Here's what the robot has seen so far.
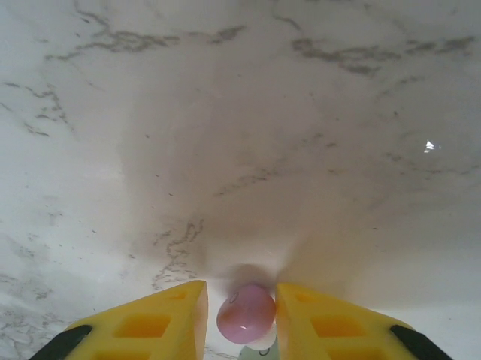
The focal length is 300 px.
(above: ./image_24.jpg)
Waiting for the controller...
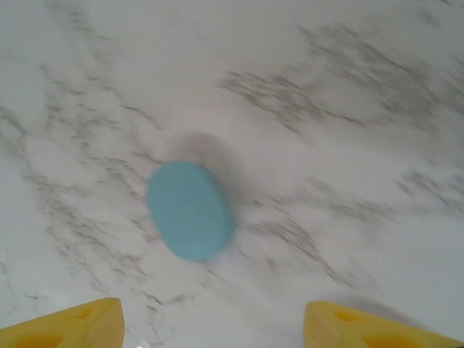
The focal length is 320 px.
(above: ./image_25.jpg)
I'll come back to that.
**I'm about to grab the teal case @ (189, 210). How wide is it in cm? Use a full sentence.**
Measured across, the teal case @ (189, 210) comes to 4.4 centimeters.

